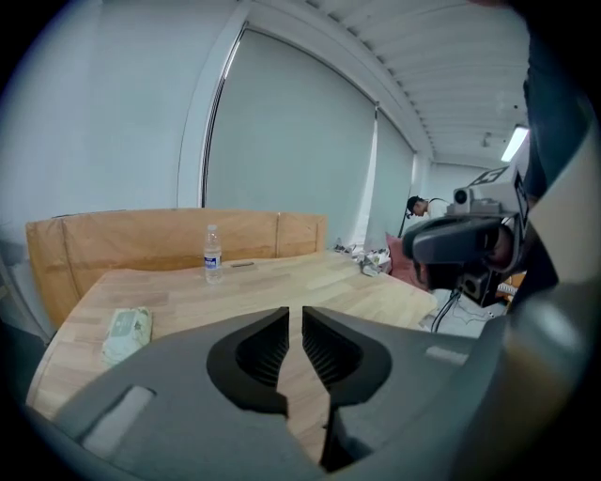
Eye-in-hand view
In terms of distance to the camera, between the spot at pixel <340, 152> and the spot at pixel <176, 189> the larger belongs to the spot at pixel <340, 152>.
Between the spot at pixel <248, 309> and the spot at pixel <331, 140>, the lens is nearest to the spot at pixel <248, 309>.
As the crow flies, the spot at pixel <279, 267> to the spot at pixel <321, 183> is 36 inches.
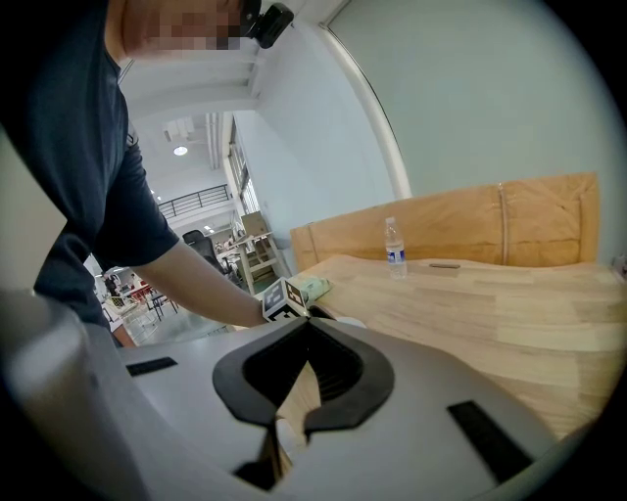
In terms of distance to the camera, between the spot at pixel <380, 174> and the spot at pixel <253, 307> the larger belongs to the spot at pixel <380, 174>.
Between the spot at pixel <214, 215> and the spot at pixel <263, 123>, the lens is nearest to the spot at pixel <263, 123>.
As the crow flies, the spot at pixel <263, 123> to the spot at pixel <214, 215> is 194 inches.
